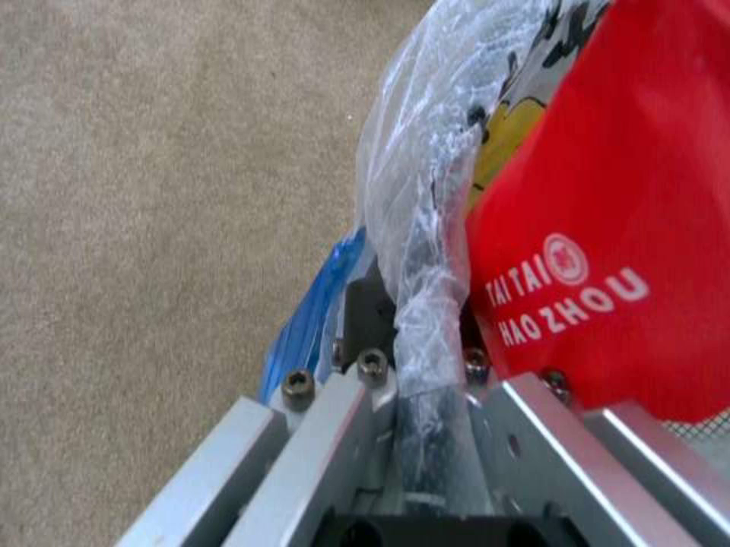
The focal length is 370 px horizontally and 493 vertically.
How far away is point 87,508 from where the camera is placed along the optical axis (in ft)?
0.971

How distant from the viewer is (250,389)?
0.370 metres

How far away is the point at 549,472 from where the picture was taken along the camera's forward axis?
7.3cm

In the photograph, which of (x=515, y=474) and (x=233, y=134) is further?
(x=233, y=134)

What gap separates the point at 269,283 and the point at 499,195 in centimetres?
33.2

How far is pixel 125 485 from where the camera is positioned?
309 mm

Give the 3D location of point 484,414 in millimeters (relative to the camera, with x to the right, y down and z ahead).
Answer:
(30, 26, 93)

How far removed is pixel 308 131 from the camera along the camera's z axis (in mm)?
504

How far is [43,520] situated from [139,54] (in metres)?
0.384

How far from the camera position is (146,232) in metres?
0.387

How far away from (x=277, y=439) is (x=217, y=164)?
410 mm

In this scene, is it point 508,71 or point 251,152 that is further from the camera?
point 251,152

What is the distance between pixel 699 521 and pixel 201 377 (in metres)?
0.366

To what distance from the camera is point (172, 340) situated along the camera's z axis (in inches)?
14.21

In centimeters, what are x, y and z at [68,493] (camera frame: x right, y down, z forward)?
(-23.6, 13.1, 29.5)

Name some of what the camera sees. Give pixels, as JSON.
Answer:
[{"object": "red wrapper", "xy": [608, 228]}]

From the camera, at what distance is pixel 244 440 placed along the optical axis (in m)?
0.076

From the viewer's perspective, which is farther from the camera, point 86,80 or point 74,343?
point 86,80
